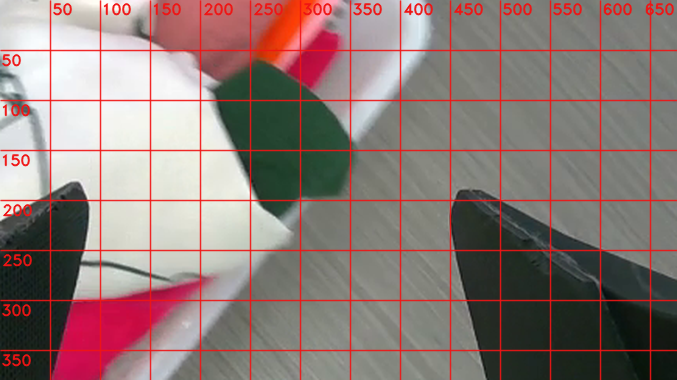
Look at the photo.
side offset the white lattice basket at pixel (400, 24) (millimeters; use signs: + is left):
-67
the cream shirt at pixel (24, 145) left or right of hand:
left
